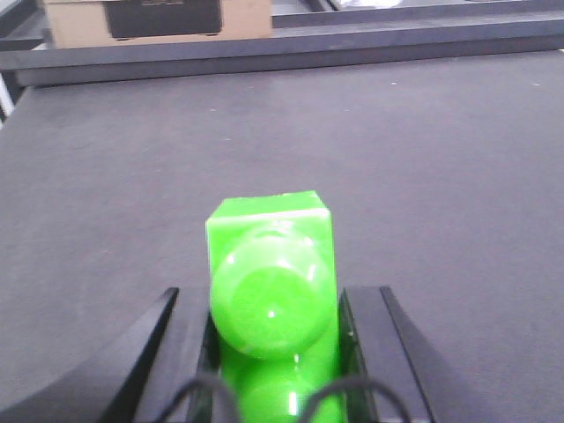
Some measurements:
<question>Tell me which of pixel [261, 320] and the belt @ [423, 150] sits nearer to the lens.</question>
<answer>pixel [261, 320]</answer>
<question>which one is more distant pixel [294, 173] or the green block @ [269, 229]</question>
<answer>pixel [294, 173]</answer>
<question>Could you estimate how far pixel [109, 35] is from the camera? [millimetres]</question>
<answer>973 mm</answer>
<question>What depth would a depth sensor at the camera report for pixel [43, 84]? [millimetres]</question>
<answer>1001 mm</answer>
<question>What's the depth to pixel [34, 64]? [millimetres]</question>
<answer>959 mm</answer>
<question>From the camera's point of view, is pixel [82, 308] or pixel [48, 27] farther away?</question>
<answer>pixel [48, 27]</answer>
<question>Find the distance between the green block @ [269, 229] and the belt @ [423, 150]. [millimetres]</question>
<answer>714 mm</answer>
